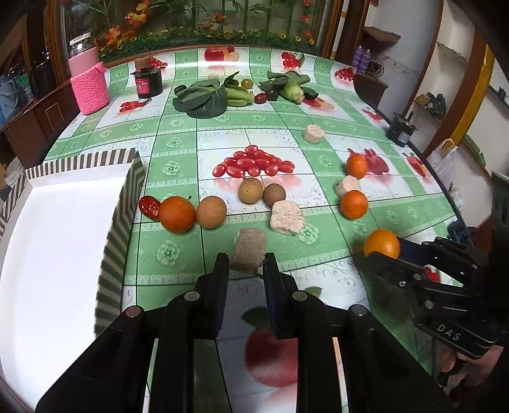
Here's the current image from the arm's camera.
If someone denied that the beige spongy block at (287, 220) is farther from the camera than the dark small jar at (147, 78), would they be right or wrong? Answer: Right.
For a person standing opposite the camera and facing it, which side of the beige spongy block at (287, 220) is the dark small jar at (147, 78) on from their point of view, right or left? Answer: Right.
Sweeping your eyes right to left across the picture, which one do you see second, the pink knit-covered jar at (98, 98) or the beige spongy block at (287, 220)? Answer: The pink knit-covered jar.
